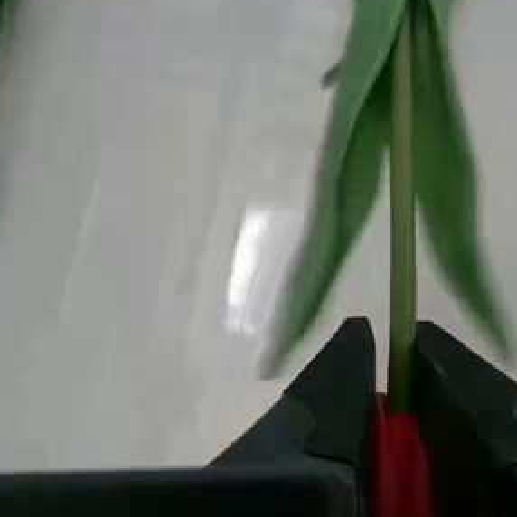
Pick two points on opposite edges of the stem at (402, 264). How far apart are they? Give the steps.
True span: about 7.0 cm
Opposite edges: (401, 411), (405, 13)
Span in the image = sqrt((405 - 401)^2 + (411 - 13)^2) = 398 px
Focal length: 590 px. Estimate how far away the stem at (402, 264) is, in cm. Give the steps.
Depth = focal length * true span / span in the image = 590 * 7.0 / 398 = 10.4 cm
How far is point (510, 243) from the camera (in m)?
0.326
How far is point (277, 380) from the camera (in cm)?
32.2
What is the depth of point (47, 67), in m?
0.337
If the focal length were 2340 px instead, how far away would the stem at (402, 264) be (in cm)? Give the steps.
Depth = focal length * true span / span in the image = 2340 * 7.0 / 398 = 41.2 cm
